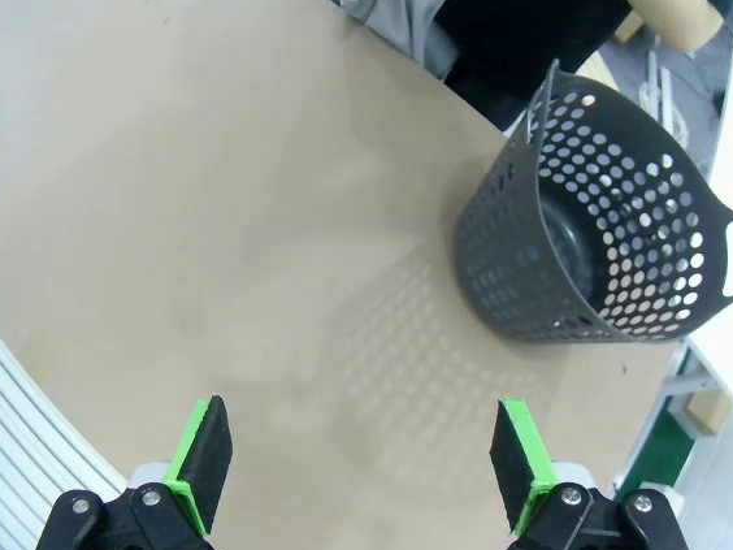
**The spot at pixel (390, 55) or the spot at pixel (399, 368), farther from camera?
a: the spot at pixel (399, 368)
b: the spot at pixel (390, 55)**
b: the spot at pixel (390, 55)

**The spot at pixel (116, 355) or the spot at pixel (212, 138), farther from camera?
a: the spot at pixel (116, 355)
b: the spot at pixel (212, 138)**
b: the spot at pixel (212, 138)

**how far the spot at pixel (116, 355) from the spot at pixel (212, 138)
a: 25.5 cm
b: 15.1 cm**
a: 25.5 cm

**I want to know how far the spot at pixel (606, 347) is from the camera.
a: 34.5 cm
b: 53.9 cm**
b: 53.9 cm

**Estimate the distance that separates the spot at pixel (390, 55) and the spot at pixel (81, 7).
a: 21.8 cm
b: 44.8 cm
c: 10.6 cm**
b: 44.8 cm

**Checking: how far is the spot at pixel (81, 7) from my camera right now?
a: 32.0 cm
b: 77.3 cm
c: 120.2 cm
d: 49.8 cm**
d: 49.8 cm

